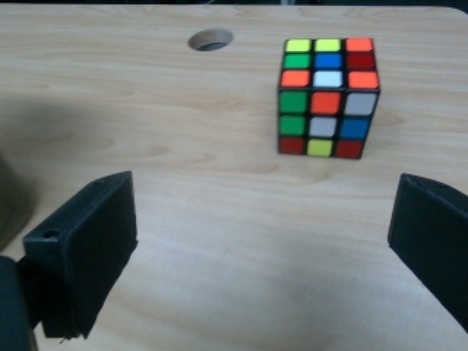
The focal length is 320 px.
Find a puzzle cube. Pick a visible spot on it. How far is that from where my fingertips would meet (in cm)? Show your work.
Where the fingertips would meet: at (255, 193), depth ≈ 11.2 cm
Puzzle cube: at (328, 84), depth ≈ 17.7 cm
Ahead = object depth − fingertip depth = 17.7 − 11.2 = 6.5 cm
Right of the fingertips ≈ 4.6 cm
Down from the fingertips ≈ -5.7 cm
Total distance = √(ahead² + right² + down²) = √(6.5² + 4.6² + (-5.7)²) = 9.8 cm
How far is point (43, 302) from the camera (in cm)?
6.5
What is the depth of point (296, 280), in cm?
16.5
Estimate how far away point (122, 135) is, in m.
0.258
